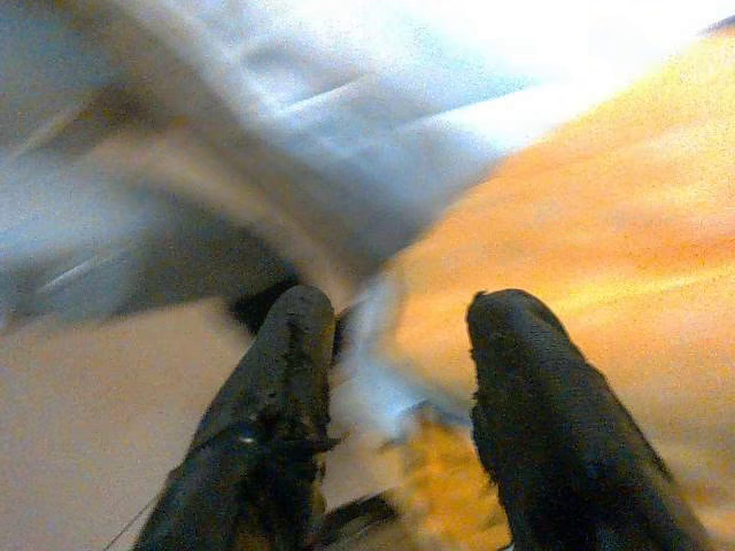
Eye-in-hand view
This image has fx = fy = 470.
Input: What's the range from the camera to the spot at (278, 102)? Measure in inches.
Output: about 11.7 in
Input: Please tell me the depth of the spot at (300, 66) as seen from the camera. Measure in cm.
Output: about 26.9 cm
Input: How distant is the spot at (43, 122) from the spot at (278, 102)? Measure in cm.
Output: about 85.1 cm
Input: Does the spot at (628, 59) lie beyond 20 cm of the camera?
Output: no
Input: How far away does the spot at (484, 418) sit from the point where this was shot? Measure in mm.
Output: about 83 mm
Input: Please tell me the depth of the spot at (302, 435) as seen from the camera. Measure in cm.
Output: about 6.6 cm
